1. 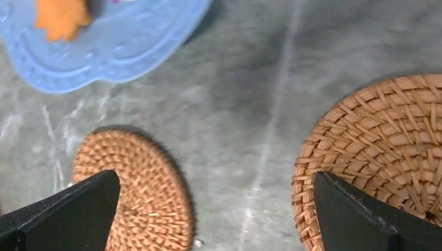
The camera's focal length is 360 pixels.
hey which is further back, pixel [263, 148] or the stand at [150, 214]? The stand at [150, 214]
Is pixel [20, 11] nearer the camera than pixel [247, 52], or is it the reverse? Pixel [247, 52]
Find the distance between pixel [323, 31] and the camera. 145 mm
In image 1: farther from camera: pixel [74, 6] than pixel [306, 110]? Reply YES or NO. YES
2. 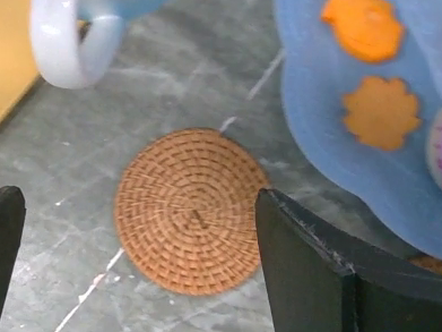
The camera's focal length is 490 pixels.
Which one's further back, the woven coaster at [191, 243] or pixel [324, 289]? The woven coaster at [191, 243]
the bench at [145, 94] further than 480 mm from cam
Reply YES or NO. NO
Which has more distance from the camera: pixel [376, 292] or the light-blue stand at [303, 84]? The light-blue stand at [303, 84]
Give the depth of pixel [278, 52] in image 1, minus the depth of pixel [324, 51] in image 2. -146 mm
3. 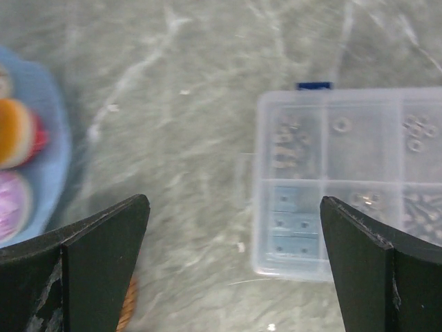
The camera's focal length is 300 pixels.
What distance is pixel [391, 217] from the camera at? 216 mm
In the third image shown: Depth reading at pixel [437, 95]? 195 mm
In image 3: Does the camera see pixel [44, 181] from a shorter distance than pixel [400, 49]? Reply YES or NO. NO
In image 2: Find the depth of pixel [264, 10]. 309 mm
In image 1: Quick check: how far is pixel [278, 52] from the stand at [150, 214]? 121 mm
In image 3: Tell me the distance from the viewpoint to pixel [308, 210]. 236 mm
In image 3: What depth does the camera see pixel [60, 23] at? 348 mm
